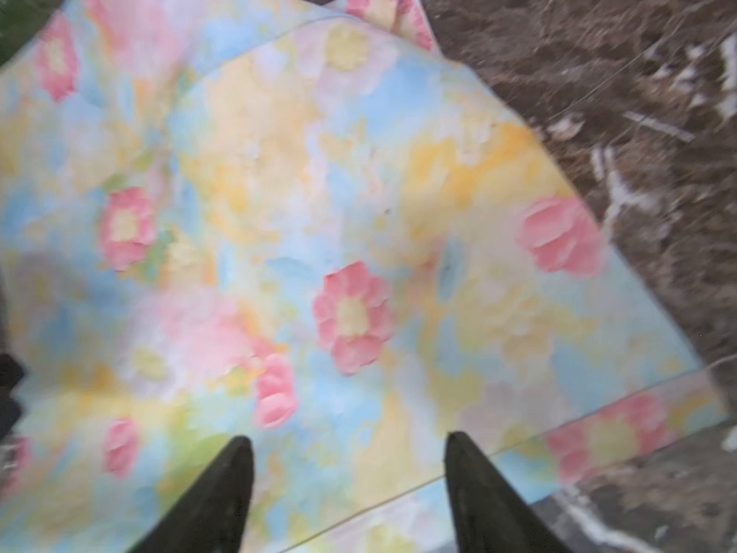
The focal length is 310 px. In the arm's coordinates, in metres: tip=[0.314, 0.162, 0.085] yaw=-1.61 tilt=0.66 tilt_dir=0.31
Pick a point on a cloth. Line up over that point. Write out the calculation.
Cloth: at (303, 254)
Going straight down, the gripper lands at: (382, 404)
Error right in the image ≈ -0.043 m
Error up in the image ≈ 0.071 m
Image right, in the arm's axes = (cos(yaw), sin(yaw)) = (cos(-1.61), sin(-1.61)) = (-0.039, -0.999)
Image up, in the arm's axes = (-sin(yaw), cos(yaw)) = (0.999, -0.039)
Move = error right × image right + error up × image up = -0.043 × (-0.039, -0.999) + 0.071 × (0.999, -0.039) = (0.073, 0.040) m
New position = tip + move = (0.314, 0.162) + (0.073, 0.040) = (0.387, 0.202) m
Length of the move = √(0.073² + 0.040²) = 0.083 m
Lined up before the move (within 0.02 m)? 0.083 ≥ 0.02, so no
